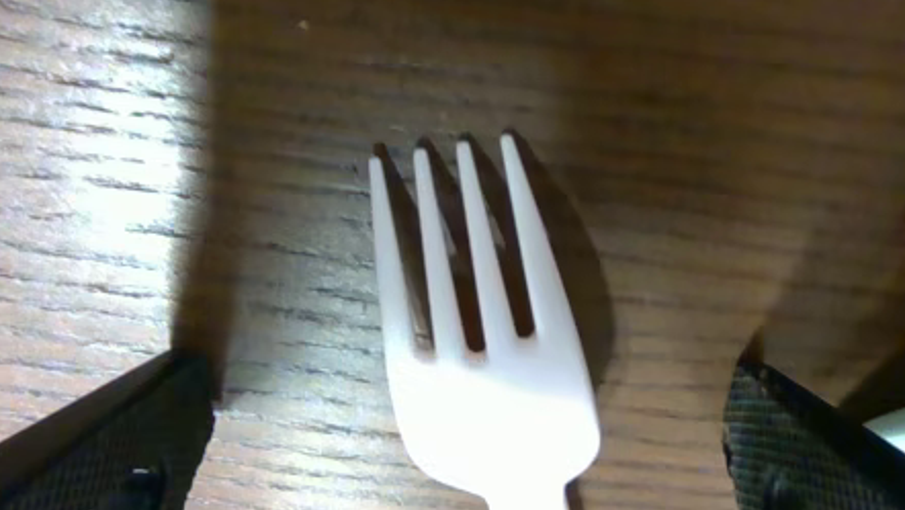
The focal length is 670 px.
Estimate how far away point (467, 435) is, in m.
0.084
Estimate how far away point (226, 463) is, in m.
0.104
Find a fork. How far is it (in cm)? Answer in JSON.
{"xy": [494, 406], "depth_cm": 8.1}
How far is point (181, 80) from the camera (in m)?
0.074
